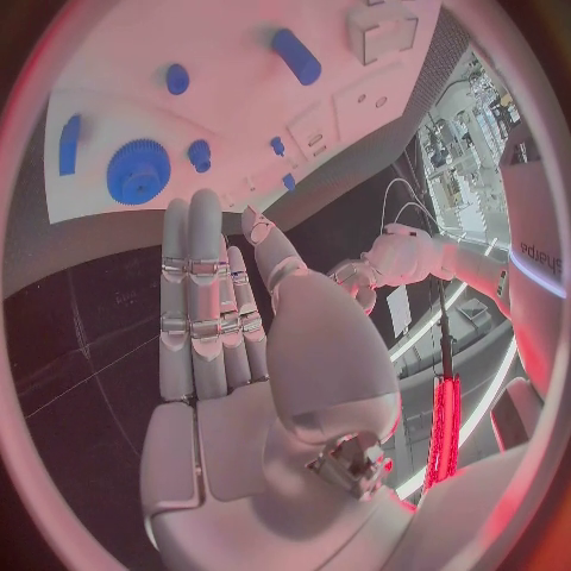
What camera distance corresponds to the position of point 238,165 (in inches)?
7.52

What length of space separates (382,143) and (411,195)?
0.45m

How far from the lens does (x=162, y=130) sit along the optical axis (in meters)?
0.09

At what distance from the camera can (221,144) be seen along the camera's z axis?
14.2 centimetres

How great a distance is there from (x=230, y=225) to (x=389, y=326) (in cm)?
129.4

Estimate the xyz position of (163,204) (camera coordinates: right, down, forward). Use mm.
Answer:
(-151, -85, 165)

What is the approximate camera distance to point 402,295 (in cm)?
107.8

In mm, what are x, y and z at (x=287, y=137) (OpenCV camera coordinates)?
(10, -162, 184)

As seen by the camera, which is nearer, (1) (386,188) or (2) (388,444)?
(1) (386,188)

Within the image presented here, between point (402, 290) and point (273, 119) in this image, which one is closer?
point (273, 119)

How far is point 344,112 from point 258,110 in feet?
0.44

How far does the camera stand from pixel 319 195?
1.703ft

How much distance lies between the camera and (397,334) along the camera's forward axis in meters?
1.10

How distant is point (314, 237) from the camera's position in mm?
982

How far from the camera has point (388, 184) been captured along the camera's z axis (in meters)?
0.61

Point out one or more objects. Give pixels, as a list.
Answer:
- round blue toothed gear wheel [139,170]

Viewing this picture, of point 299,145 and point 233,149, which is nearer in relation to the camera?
point 233,149

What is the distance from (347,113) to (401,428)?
2708 mm
